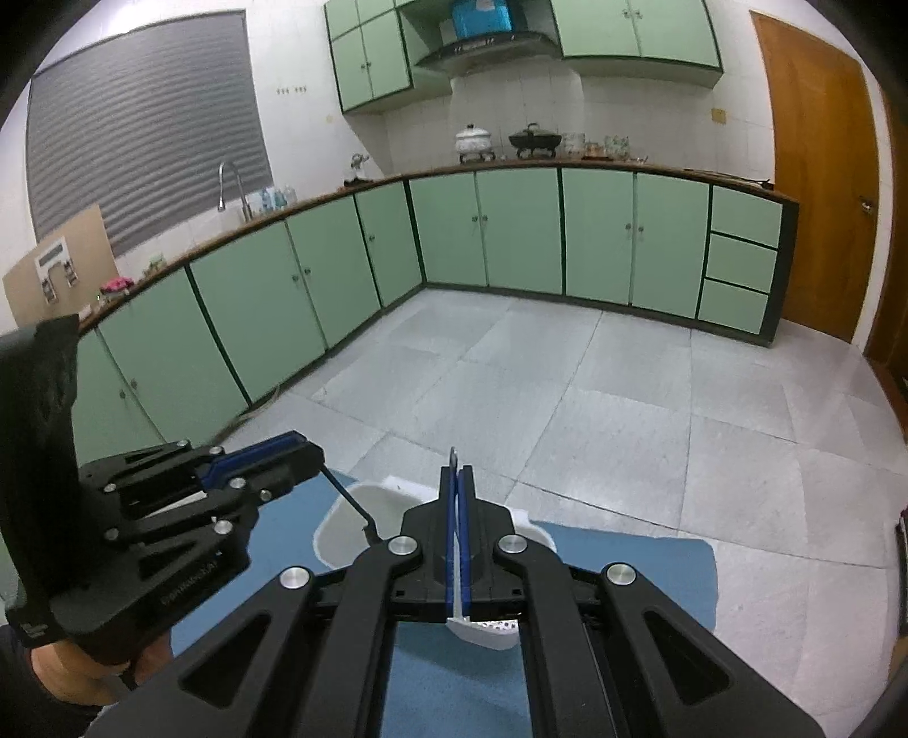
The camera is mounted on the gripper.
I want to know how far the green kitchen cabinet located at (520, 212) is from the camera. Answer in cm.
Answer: 163.7
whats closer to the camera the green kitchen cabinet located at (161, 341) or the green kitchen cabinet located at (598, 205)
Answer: green kitchen cabinet located at (161, 341)
